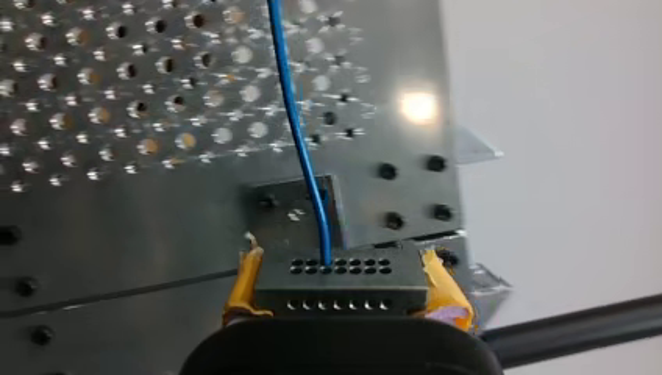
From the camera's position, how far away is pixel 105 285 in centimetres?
26.8

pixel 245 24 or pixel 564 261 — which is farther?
pixel 564 261

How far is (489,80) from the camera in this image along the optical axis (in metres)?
0.304

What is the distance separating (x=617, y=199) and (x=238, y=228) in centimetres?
27.0

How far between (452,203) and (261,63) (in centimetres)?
13.7

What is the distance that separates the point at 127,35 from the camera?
0.796 feet

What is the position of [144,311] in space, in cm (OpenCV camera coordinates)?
(-10.9, 6.4, 27.4)

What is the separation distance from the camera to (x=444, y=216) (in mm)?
283

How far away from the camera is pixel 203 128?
257 mm

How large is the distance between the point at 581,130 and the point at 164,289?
0.290 meters

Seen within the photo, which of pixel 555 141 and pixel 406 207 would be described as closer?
pixel 406 207

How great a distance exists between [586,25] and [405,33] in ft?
0.446

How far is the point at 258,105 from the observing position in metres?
0.258

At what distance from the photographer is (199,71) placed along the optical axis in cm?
25.0

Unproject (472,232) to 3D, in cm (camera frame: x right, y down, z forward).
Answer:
(9.8, 2.2, 33.0)

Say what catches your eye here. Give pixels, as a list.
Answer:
- black connector block (341, 288)
- thin blue cable (300, 133)

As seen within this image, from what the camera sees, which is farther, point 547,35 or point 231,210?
point 547,35

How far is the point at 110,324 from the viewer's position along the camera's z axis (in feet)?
0.894
